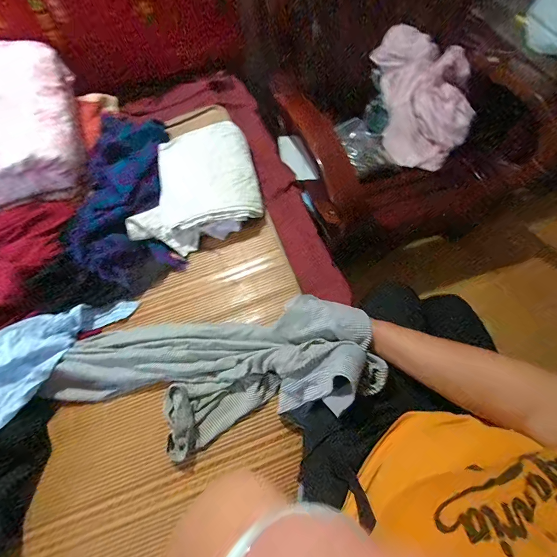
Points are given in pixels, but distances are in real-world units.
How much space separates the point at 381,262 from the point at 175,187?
1.937ft

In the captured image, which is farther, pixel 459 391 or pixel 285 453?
pixel 285 453

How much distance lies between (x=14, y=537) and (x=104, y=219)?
1.941ft

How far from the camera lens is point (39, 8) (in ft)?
2.449

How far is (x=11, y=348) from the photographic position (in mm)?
584

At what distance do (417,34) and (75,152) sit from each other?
1.060 m

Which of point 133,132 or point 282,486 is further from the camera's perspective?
point 133,132

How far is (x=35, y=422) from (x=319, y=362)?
0.537 m

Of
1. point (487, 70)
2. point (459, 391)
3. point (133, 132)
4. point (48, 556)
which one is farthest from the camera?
point (487, 70)

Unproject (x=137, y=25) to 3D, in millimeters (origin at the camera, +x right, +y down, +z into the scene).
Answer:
(-370, -662, 847)

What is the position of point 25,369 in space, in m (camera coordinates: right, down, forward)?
(-0.465, 0.167, 0.589)

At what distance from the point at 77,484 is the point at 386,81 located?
4.308ft

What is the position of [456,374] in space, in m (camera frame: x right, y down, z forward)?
(0.228, 0.123, 0.403)

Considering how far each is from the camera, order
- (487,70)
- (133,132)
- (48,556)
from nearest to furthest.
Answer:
1. (48,556)
2. (133,132)
3. (487,70)

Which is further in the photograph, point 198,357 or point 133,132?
point 133,132

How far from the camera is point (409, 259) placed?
0.868m

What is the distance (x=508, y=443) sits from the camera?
0.354m

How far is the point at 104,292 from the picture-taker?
696 millimetres

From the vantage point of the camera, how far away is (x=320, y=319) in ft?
1.781

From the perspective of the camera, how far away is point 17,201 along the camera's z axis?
777 mm

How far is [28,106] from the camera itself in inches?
29.10

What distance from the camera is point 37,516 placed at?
540mm

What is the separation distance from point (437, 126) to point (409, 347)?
85.1 cm
